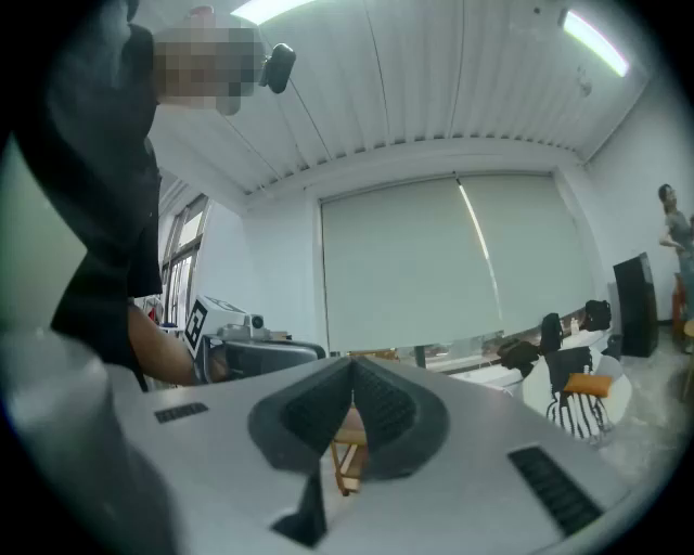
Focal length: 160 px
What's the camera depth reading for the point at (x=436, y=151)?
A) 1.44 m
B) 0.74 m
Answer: A
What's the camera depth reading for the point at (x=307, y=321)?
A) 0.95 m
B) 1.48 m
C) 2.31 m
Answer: B
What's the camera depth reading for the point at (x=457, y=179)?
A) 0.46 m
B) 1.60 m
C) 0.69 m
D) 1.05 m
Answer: B
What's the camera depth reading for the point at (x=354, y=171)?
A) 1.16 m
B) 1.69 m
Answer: B
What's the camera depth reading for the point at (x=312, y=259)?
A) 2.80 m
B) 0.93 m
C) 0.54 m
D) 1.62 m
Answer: D
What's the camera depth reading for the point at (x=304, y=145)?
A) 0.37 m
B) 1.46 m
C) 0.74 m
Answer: B
